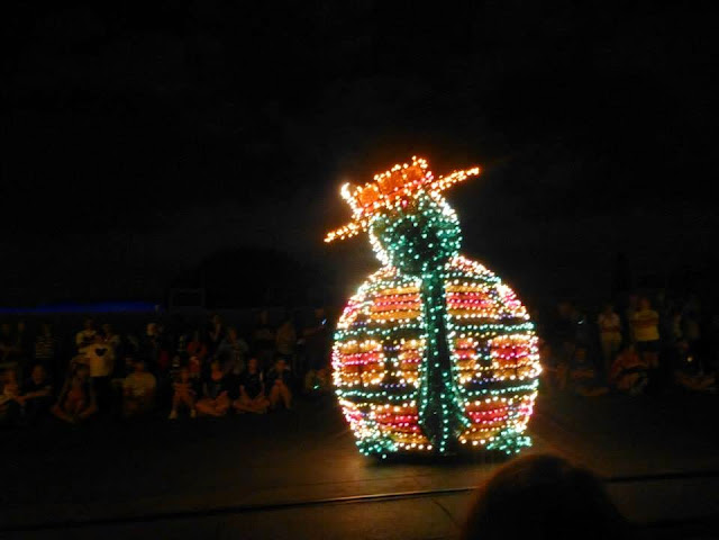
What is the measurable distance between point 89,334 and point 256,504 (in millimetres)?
7325

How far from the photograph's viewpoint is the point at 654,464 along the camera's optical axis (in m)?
6.96

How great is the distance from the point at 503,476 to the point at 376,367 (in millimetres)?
5457

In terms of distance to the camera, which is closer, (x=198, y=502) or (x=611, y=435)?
(x=198, y=502)

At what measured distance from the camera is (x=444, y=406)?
6.69 metres

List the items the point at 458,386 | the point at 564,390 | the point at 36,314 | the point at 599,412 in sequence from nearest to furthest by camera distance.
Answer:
the point at 458,386 → the point at 599,412 → the point at 564,390 → the point at 36,314

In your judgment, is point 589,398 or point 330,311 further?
point 330,311

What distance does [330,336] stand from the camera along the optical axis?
44.1ft

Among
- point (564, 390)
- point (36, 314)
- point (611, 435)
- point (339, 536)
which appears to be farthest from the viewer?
point (36, 314)

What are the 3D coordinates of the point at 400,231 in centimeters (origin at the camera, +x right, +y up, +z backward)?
(41, 38, -695)

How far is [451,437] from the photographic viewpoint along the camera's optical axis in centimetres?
682

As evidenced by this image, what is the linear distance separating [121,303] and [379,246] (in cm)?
1900

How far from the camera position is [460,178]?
723 centimetres

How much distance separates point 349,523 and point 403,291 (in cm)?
240

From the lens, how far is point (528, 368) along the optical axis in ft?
22.8

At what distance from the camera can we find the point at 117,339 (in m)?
12.1

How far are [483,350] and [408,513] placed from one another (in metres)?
1.84

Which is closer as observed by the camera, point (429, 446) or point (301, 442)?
point (429, 446)

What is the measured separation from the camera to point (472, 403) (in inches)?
266

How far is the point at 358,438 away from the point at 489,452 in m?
1.38

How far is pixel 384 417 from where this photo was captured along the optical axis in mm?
6910

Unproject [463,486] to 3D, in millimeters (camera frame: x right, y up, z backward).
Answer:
(922, -1920, -6215)

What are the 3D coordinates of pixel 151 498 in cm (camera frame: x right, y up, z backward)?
(-186, -204, -626)
